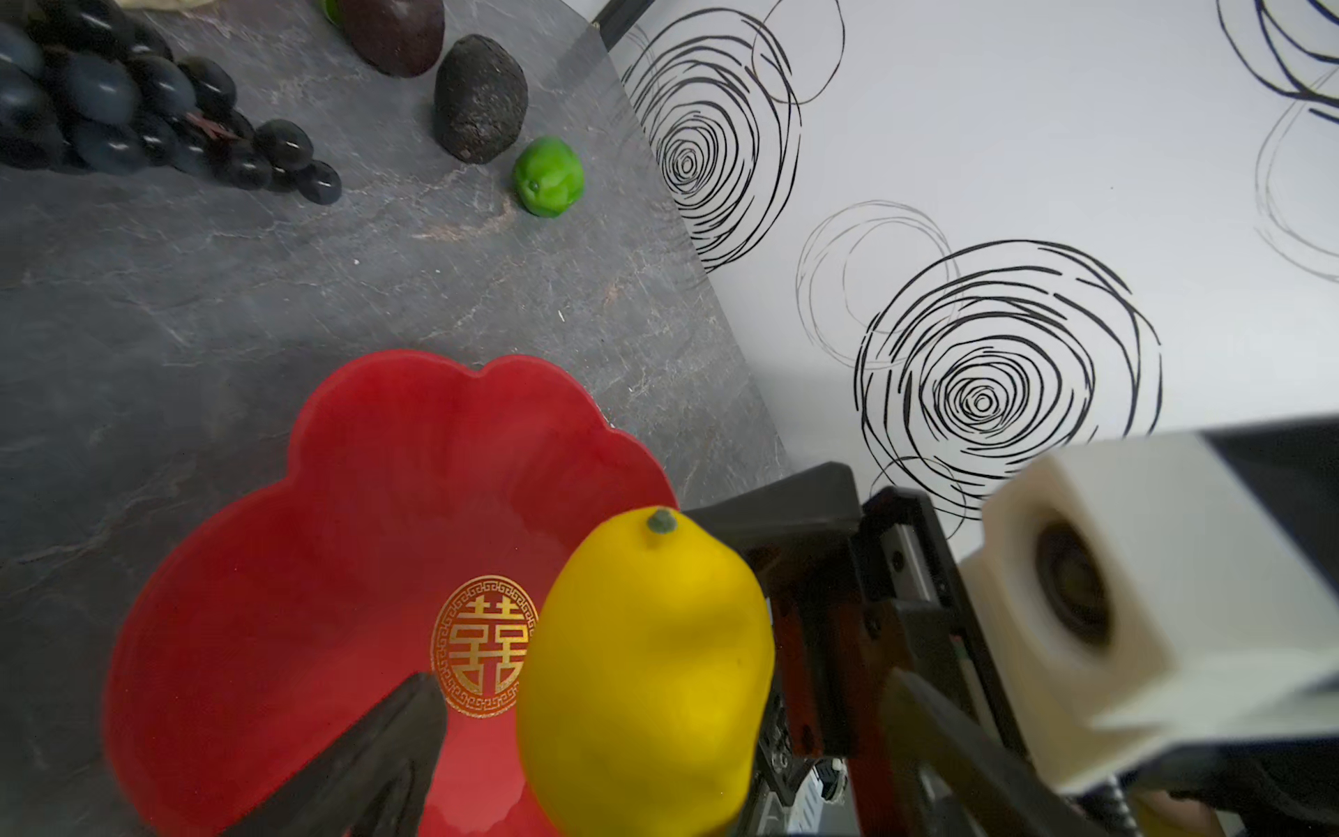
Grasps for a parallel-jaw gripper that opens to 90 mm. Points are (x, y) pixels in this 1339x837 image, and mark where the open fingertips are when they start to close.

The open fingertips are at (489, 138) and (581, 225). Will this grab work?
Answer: No

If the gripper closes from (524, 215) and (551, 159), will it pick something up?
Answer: Yes

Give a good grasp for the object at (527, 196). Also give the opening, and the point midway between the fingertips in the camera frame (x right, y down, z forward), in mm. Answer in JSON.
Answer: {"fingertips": [[517, 143], [574, 216]], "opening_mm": 63, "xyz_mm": [-96, -185, 381]}

